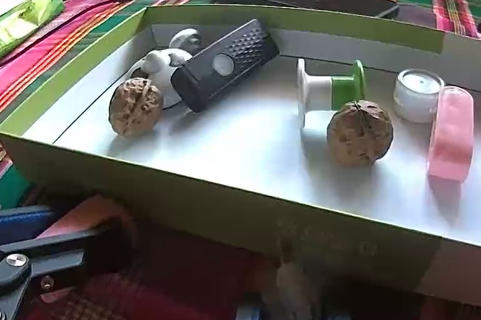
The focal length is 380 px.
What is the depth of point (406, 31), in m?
0.20
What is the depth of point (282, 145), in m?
0.18
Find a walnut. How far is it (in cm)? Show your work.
Pixel: (360, 129)
Opposite edges: (327, 133), (393, 133)
Size in pixels = 393 − 327 = 66 px
Actual size ≈ 2.7 cm
Depth = focal length × actual size ÷ size in pixels = 380 × 2.7 ÷ 66 = 15.5 cm
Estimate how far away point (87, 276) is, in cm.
12.1
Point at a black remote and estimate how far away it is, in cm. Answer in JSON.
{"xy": [247, 48], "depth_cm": 20.4}
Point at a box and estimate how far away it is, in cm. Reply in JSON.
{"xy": [243, 202], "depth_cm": 11.9}
